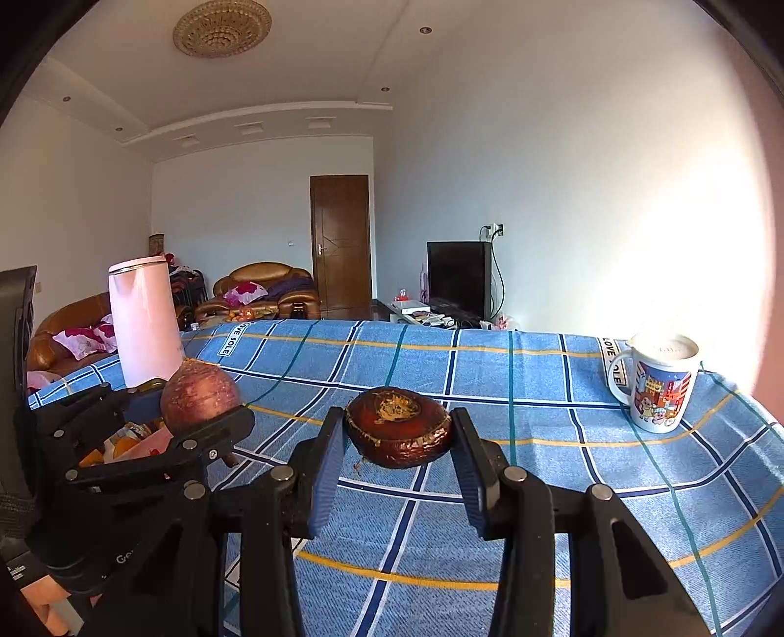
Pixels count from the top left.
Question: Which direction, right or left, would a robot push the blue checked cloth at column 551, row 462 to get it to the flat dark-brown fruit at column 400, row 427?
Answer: left

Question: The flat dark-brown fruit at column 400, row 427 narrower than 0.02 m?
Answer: no

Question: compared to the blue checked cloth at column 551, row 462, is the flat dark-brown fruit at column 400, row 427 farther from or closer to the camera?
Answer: closer

